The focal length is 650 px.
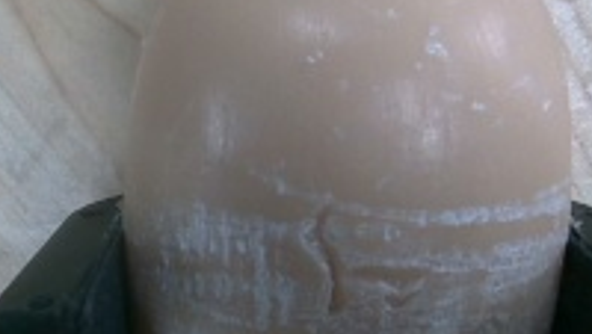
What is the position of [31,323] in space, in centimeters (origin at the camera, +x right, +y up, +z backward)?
(-2.6, -1.5, -6.2)

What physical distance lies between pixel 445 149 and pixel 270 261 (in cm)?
2.0

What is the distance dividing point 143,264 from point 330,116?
0.027 meters

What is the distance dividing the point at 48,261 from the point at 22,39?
3.9cm

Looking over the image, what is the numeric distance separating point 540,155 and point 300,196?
25 mm

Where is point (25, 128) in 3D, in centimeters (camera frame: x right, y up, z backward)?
(-4.1, 0.6, -9.8)

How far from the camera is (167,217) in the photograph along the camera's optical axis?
66 millimetres

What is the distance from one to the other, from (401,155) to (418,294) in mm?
14

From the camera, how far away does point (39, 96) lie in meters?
0.097

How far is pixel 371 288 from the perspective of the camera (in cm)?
6.3

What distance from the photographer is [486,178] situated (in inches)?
2.46

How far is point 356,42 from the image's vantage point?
0.201ft

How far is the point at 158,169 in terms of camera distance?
67 mm

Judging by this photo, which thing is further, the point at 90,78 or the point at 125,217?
the point at 90,78

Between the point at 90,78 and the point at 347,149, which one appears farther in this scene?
the point at 90,78

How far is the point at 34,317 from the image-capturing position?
6.2cm

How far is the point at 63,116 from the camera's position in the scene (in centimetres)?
9.8

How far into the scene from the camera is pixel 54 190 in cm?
10.1

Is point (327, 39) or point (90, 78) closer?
point (327, 39)

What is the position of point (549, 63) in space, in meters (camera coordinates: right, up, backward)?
(0.026, 0.011, -0.068)
